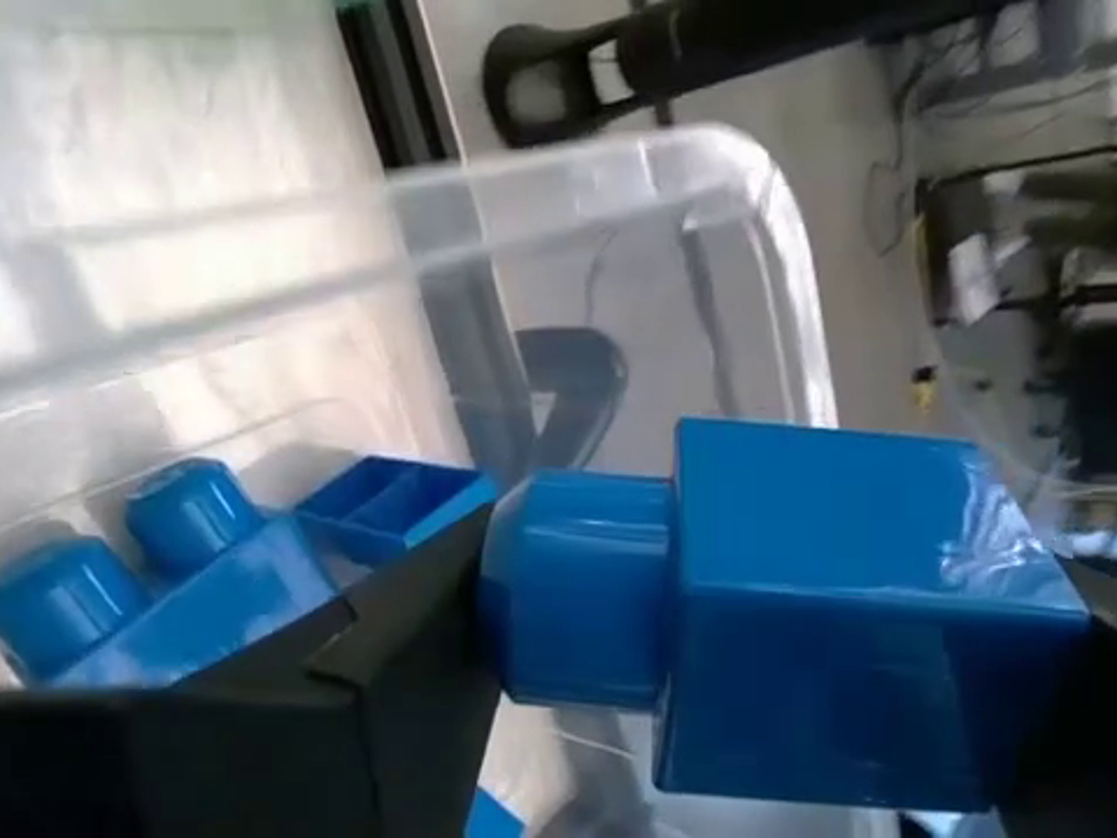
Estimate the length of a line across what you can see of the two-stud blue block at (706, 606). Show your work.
True size ≈ 5.9 cm
Edge pixels: (482, 588), (1080, 636)
Size in the image = √((1080 - 482)² + (636 - 588)²) = 600 px
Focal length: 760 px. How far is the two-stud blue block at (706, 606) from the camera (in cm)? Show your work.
Depth = focal length · true size / size in the image = 760 · 5.9 / 600 = 7.5 cm
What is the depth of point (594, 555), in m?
0.08
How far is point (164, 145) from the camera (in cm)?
21.3
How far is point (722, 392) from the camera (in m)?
0.18
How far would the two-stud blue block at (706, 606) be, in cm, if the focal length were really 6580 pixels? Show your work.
Depth = focal length · true size / size in the image = 6580 · 5.9 / 600 = 64.7 cm
